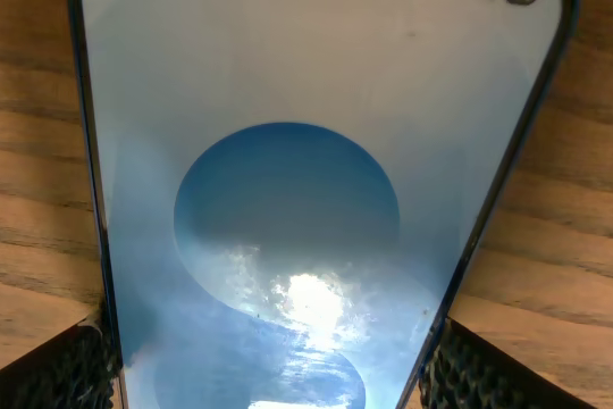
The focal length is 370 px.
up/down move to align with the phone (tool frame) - up by 55 mm
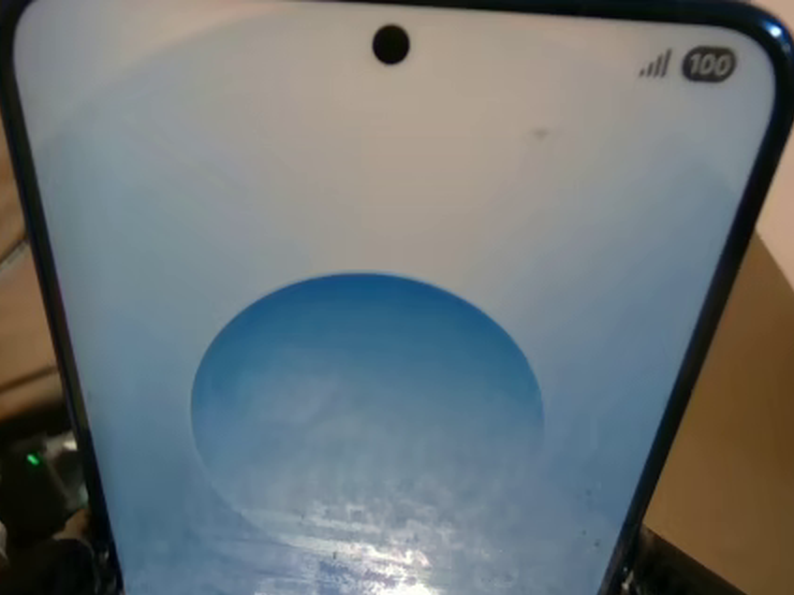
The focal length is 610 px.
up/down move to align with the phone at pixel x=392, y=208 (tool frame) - up by 56 mm
